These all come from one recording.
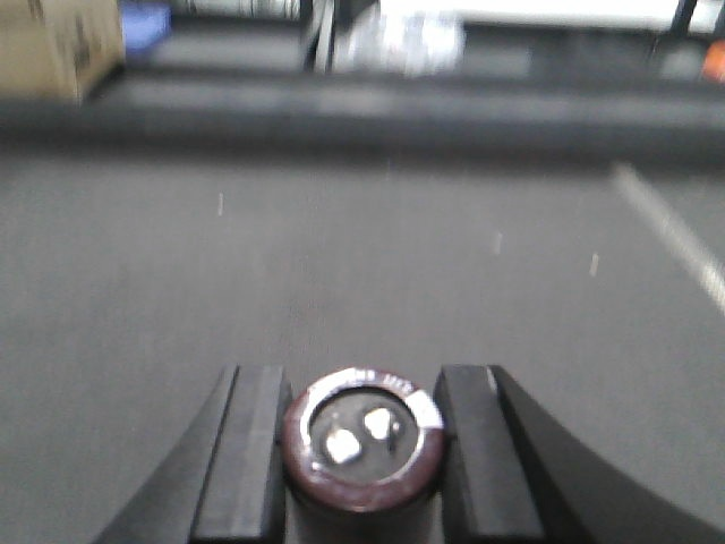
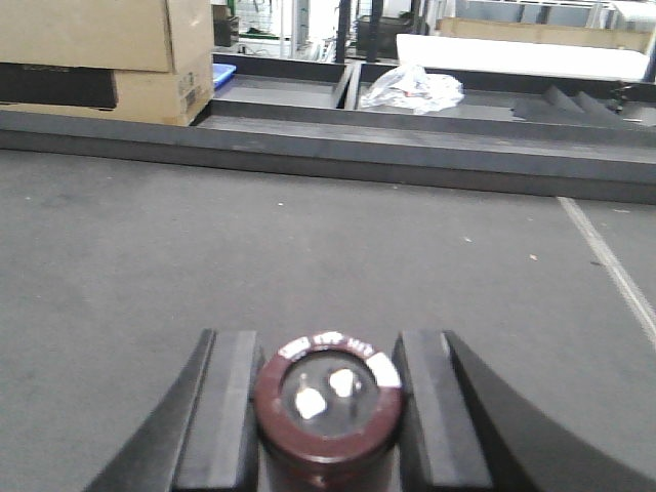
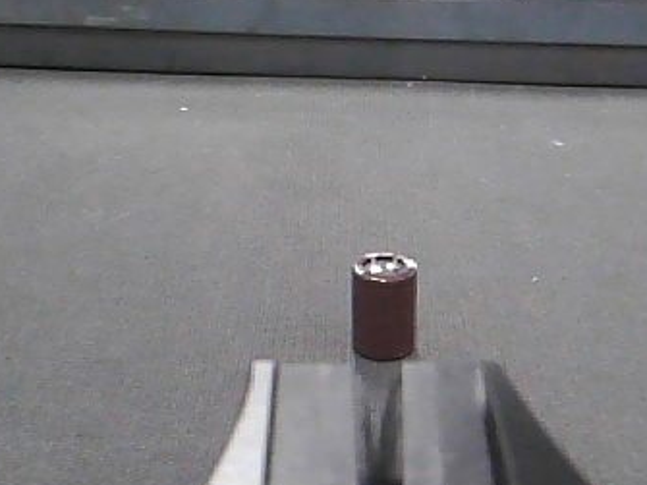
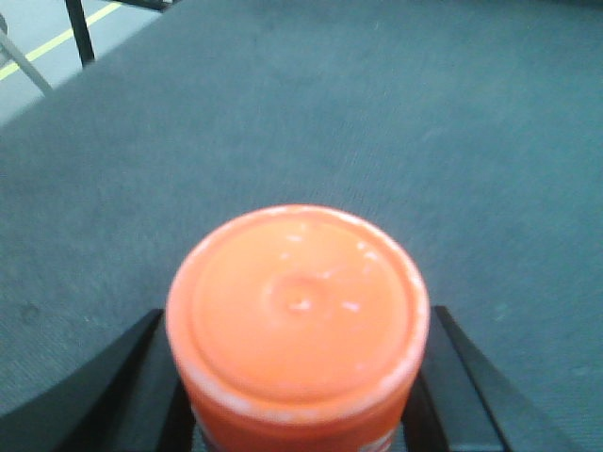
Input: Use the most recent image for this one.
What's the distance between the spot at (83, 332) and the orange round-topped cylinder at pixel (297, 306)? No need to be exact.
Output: 18 centimetres
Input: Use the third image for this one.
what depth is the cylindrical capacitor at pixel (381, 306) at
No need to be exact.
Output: Somewhere near 44 centimetres.
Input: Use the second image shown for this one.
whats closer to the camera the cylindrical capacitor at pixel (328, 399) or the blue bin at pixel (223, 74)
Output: The cylindrical capacitor, it seems.
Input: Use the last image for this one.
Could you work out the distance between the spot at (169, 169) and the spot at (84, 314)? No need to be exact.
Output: Close to 12 centimetres.
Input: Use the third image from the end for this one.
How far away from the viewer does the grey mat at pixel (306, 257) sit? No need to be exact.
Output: 70 centimetres or so.
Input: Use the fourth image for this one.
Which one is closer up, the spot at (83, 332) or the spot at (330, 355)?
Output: Going with the spot at (330, 355).
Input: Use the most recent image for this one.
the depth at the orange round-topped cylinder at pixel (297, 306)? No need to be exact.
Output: The orange round-topped cylinder at pixel (297, 306) sits about 8 centimetres away.
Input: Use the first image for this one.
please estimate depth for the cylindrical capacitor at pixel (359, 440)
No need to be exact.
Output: About 10 centimetres from the camera.
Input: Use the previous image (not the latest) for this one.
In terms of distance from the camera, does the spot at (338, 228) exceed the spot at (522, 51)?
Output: nope
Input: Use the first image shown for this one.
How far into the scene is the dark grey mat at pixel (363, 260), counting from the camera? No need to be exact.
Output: The depth is 57 centimetres.
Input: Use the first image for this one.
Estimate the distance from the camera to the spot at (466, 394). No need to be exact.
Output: The camera is 10 centimetres from the spot at (466, 394).
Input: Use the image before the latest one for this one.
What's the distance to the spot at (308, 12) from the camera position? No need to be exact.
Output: Roughly 85 centimetres.
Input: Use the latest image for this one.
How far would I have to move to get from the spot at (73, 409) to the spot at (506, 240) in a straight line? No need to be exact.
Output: I'd say 23 centimetres.
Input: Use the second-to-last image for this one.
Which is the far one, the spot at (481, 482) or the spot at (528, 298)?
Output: The spot at (528, 298).
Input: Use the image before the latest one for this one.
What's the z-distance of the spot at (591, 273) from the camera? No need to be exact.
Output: It's roughly 52 centimetres from the lens.
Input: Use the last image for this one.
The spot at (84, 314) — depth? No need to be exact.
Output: It's about 23 centimetres away.
